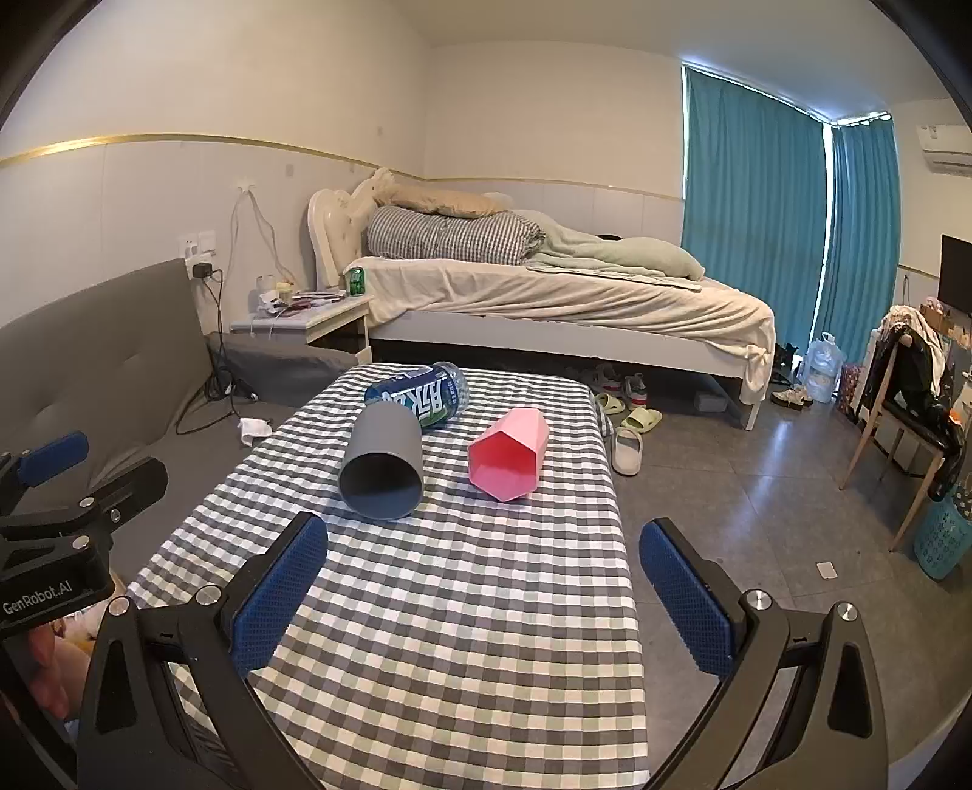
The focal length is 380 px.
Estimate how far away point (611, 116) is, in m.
2.195
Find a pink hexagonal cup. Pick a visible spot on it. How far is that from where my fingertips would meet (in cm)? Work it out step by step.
Where the fingertips would meet: pixel (488, 511), depth ≈ 12.9 cm
Pink hexagonal cup: pixel (508, 451), depth ≈ 31.6 cm
Ahead = object depth - fingertip depth = 31.6 - 12.9 = 18.7 cm
Right of the fingertips ≈ 1.9 cm
Down from the fingertips ≈ 0.0 cm
Straight-line distance = sqrt(ahead^2 + right^2 + down^2) = sqrt(18.7^2 + 1.9^2 + 0.0^2) = 18.8 cm
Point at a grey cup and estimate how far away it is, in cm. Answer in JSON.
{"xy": [379, 478], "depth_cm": 34.1}
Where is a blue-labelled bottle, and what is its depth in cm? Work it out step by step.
Pixel: (433, 391)
Edges: (408, 371), (427, 427)
Apparent size = sqrt((427 - 408)^2 + (427 - 371)^2) = 59 px
Real size ≈ 6.7 cm
Distance from the camera = focal length * real size / apparent size = 380 * 6.7 / 59 = 43.2 cm
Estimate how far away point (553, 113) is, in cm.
227.2
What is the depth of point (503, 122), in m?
2.363
